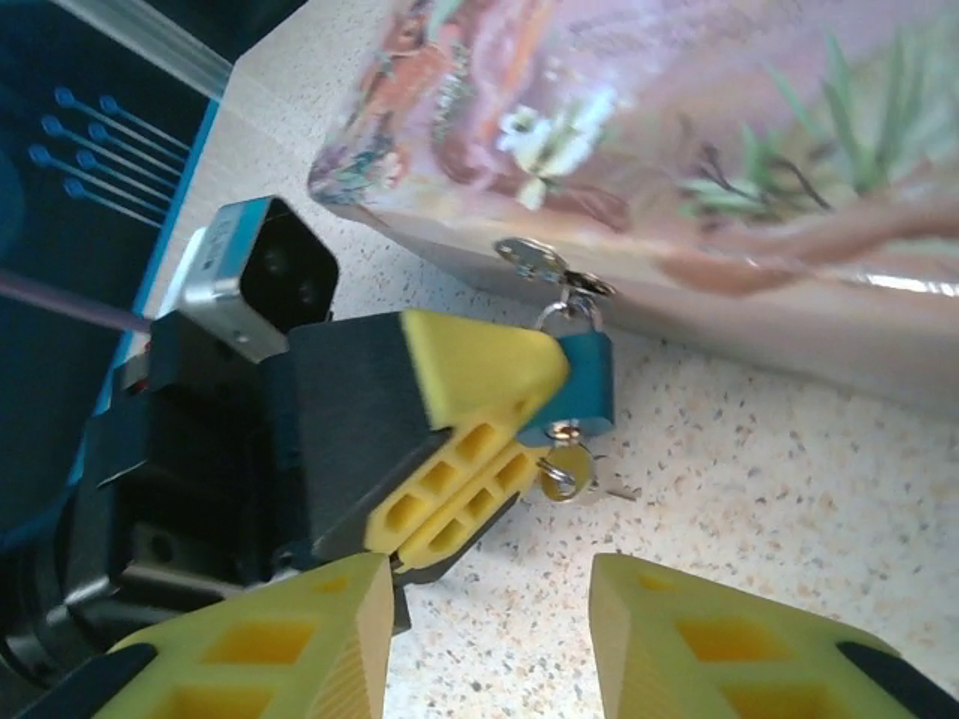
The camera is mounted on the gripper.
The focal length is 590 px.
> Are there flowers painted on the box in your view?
Yes, there are.
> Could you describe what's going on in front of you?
A box decorated with painted flowers sits on a pale speckled surface, with a blue padlock hanging from its metal clasp. Another black gripper with yellow fingertips reaches in from the left and is right by the padlock. My own yellow fingers show along the bottom of the view.
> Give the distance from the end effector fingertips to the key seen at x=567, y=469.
49 mm
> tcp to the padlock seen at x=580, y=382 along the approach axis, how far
55 mm
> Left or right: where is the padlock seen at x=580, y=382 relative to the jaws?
Right
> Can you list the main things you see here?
Painted box, padlock with keys, yellow-tipped grippers, speckled surface.
